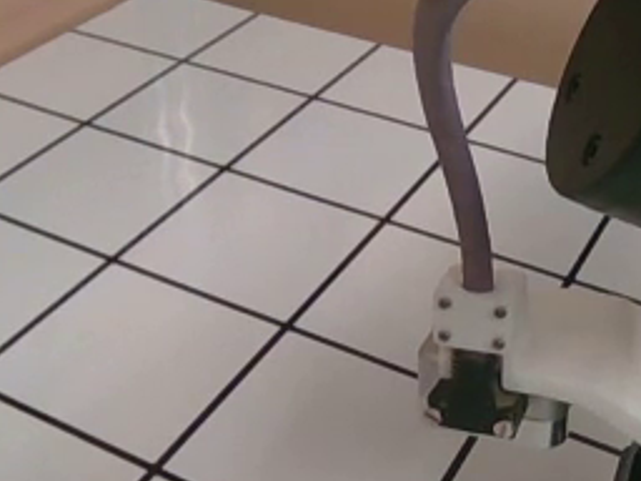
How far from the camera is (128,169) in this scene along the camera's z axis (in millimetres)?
559

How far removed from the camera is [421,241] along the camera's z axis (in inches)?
19.94

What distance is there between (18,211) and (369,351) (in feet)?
0.684

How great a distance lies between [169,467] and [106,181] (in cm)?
21.6

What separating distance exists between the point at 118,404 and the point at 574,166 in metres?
0.260

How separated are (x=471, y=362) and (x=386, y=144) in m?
0.352

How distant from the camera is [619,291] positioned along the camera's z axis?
475 mm

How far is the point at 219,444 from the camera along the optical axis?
38.9cm

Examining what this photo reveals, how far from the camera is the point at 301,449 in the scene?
388mm

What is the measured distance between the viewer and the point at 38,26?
73.8cm

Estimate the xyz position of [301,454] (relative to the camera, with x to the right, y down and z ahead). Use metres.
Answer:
(-0.007, 0.085, 0.386)

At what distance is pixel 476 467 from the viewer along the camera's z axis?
1.249 feet

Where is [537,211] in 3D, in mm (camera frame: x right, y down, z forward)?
(115, -15, 530)

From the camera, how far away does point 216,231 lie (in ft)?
1.671

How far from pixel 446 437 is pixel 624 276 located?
14.7cm

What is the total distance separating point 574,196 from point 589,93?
0.077ft

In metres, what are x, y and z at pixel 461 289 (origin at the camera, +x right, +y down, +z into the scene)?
(0.035, 0.012, 0.243)

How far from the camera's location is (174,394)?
41.1 centimetres
